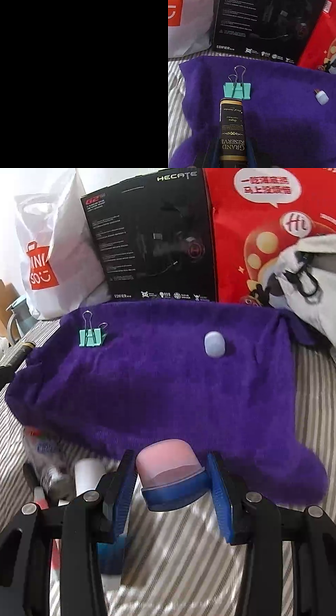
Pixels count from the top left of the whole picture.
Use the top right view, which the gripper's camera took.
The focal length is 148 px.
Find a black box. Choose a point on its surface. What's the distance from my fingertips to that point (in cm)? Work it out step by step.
Where the fingertips would meet: pixel (232, 142), depth ≈ 13.1 cm
Black box: pixel (232, 136), depth ≈ 12.0 cm
Ahead = object depth - fingertip depth = 12.0 - 13.1 = -1.1 cm
Right of the fingertips ≈ 0.1 cm
Down from the fingertips ≈ -0.8 cm
Straight-line distance = √(ahead² + right² + down²) = √((-1.1)² + 0.1² + (-0.8)²) = 1.4 cm
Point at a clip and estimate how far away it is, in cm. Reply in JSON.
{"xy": [237, 91], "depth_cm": 23.2}
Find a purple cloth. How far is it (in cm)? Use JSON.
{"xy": [294, 119], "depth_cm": 23.2}
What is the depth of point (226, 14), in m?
0.248
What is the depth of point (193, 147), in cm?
14.4
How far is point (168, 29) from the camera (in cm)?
20.5
